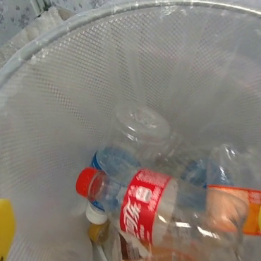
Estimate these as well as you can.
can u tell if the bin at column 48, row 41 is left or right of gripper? Left
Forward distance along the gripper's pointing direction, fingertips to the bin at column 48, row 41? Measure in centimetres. 14.3 cm
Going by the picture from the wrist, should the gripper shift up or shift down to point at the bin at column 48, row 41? Up
